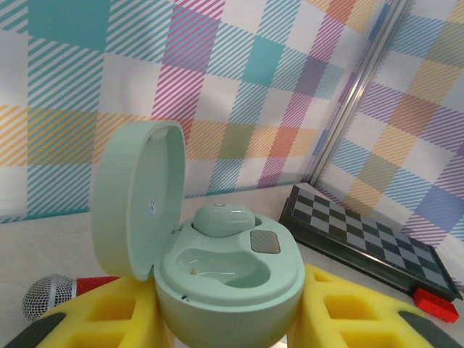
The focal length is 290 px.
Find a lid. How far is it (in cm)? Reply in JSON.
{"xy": [138, 197], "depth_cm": 7.7}
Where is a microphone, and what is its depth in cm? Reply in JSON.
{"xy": [55, 289], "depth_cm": 28.8}
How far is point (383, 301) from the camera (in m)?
0.065
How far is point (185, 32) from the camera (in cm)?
44.6
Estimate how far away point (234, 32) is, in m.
0.499
